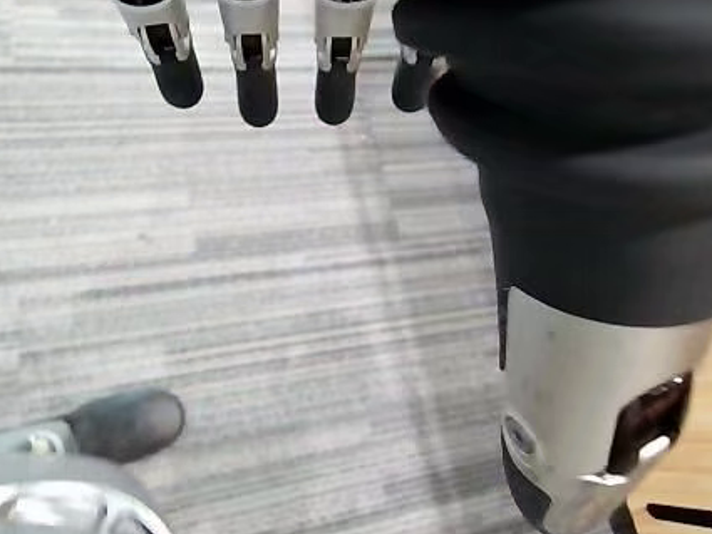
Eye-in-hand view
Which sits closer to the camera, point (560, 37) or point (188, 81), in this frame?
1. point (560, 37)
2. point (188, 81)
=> 1
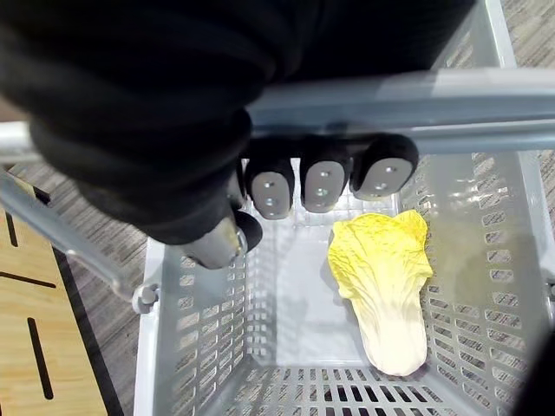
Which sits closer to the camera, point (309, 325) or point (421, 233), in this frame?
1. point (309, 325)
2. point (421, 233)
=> 2
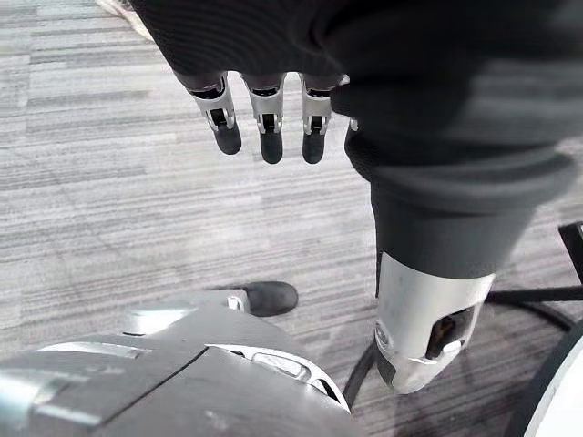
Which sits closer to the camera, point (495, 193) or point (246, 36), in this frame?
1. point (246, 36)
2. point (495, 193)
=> 2
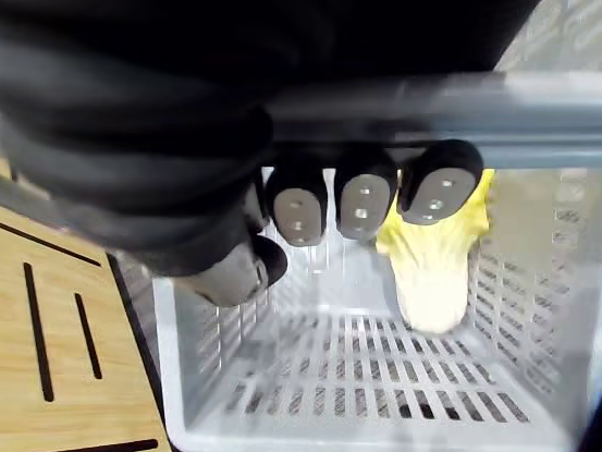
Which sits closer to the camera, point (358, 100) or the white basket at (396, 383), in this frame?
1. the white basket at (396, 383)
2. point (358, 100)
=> 2
